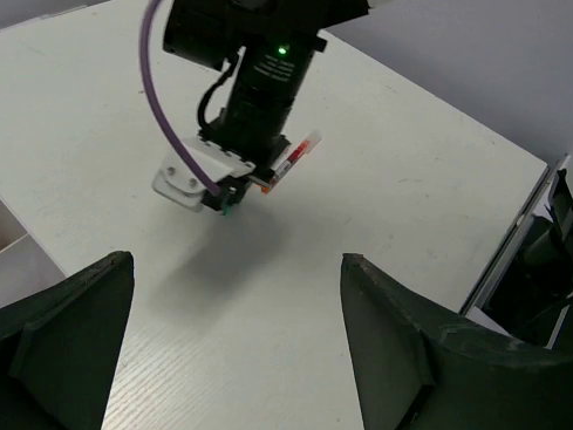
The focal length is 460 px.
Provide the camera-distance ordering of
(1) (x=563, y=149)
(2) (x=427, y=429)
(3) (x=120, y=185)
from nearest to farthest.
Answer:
(2) (x=427, y=429)
(3) (x=120, y=185)
(1) (x=563, y=149)

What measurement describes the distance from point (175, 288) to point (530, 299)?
398 mm

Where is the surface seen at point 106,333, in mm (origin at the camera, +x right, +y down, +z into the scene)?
(-48, 32, 120)

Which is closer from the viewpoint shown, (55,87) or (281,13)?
(281,13)

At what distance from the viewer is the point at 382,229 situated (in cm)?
56.2

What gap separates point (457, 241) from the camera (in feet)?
1.907

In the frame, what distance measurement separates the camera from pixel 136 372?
1.265 feet

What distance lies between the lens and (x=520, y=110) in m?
0.759

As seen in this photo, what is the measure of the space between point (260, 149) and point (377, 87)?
420mm

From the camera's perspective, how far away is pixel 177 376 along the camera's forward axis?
39.2 centimetres

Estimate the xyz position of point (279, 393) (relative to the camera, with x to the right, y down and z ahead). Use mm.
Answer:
(-7, 158, 408)

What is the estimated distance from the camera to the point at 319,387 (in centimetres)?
42.1

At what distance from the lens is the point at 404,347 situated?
89mm

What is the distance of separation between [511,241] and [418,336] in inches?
22.98

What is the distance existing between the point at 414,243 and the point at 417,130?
8.77 inches

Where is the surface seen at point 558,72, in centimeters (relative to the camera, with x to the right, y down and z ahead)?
(39.9, -21.1, 70.1)

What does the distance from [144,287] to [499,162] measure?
1.805ft

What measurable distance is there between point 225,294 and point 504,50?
0.585 meters

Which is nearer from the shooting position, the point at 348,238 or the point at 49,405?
the point at 49,405

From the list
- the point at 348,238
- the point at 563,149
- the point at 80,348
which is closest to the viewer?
the point at 80,348

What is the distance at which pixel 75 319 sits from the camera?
3.89 inches

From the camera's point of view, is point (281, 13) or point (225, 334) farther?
point (225, 334)

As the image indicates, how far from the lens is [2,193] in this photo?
0.458 meters
